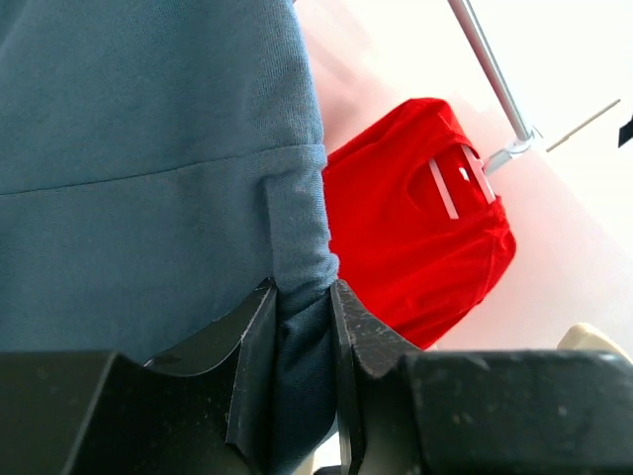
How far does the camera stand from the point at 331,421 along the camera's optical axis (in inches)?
4.57

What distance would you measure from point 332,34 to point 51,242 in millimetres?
590

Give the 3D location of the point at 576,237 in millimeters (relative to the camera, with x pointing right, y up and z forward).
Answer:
(449, 11, 670)

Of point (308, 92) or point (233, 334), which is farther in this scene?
point (308, 92)

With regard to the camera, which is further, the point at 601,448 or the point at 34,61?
the point at 34,61

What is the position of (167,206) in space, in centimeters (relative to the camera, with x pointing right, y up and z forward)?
(-5.7, 1.4, 14.5)

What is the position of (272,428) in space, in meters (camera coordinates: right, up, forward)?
(-0.014, -0.054, 0.113)

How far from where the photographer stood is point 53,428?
30 mm

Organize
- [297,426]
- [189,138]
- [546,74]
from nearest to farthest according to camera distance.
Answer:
1. [297,426]
2. [189,138]
3. [546,74]

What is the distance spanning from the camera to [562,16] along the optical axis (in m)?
0.83

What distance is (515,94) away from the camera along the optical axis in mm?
456

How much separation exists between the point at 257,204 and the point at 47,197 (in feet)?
0.29

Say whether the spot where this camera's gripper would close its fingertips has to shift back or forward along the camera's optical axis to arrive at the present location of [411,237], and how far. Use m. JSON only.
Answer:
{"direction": "forward", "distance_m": 0.486}

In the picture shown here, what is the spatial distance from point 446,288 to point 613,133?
1.46 m

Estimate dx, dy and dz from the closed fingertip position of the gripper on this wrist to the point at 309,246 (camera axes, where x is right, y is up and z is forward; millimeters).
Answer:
(3, 15, -28)

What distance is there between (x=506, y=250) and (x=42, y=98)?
0.54 m

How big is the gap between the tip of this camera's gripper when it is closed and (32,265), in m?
0.11

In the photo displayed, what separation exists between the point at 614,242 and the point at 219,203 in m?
0.72

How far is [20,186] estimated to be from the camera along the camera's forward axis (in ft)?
0.50

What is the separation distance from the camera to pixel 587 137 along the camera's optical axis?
56.42 inches

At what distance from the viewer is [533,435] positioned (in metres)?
0.03

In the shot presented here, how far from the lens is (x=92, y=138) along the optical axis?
0.15 m

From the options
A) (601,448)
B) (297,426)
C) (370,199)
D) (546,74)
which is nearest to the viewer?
(601,448)

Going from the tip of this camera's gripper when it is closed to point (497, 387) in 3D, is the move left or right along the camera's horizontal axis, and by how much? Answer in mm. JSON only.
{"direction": "right", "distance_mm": 21}

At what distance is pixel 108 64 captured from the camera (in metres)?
0.14

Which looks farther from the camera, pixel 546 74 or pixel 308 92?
pixel 546 74

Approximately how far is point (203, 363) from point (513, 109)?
1.725 ft
